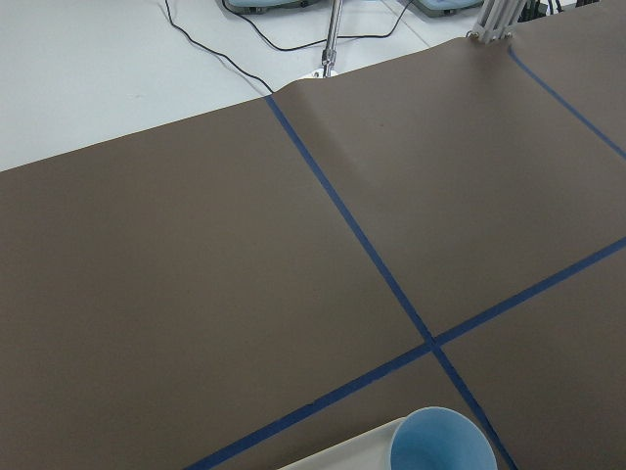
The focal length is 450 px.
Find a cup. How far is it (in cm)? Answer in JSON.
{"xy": [435, 438], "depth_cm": 36.8}
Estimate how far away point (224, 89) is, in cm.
79.6
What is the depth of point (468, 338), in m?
0.46
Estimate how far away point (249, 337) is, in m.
0.44
